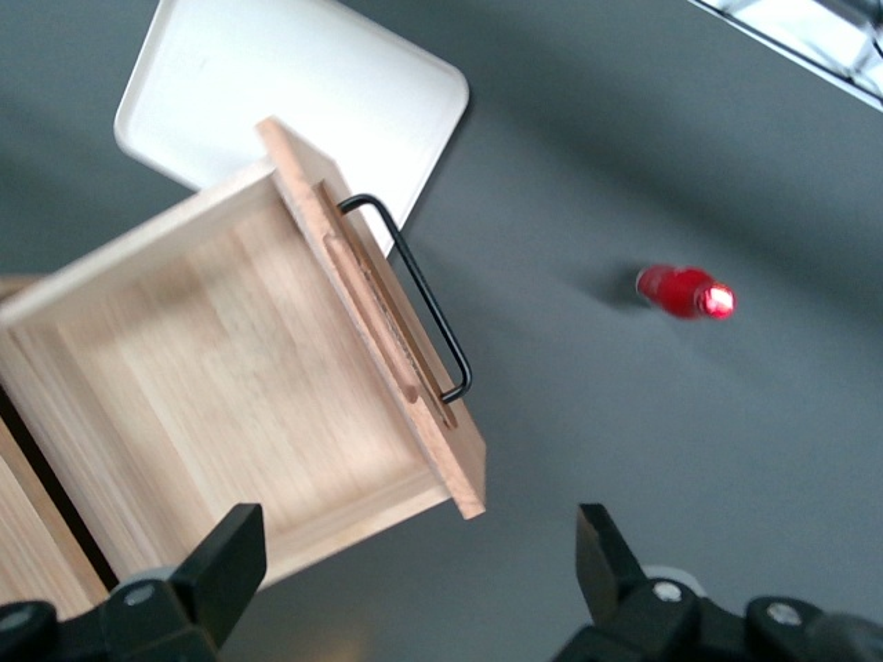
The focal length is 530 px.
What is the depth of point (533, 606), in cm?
70.8
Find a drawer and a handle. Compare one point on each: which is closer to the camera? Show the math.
Drawer: pixel (237, 352), depth ≈ 47.3 cm
Handle: pixel (363, 199), depth ≈ 38.4 cm
Comparison: 38.4 < 47.3
Closer to the camera: handle
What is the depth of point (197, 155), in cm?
65.7
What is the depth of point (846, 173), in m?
0.591
